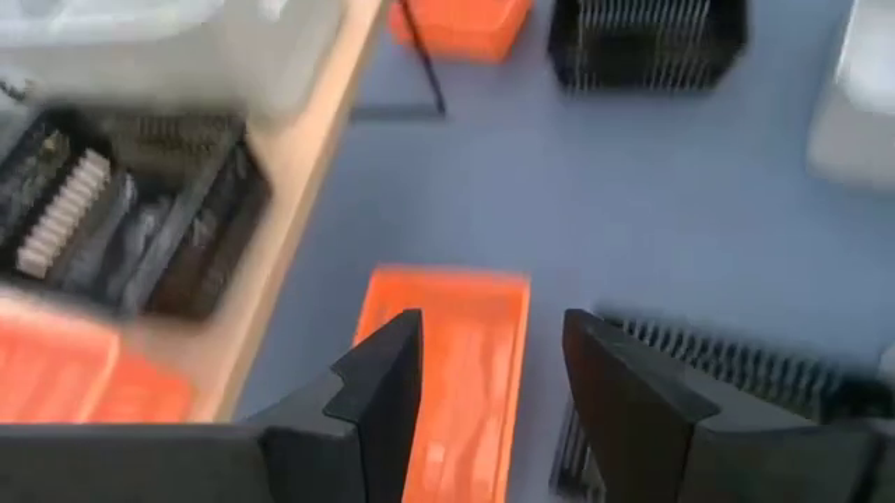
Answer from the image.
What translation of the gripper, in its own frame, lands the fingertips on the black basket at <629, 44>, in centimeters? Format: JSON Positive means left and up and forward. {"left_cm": -15.1, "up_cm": 9.7, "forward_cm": 35.5}
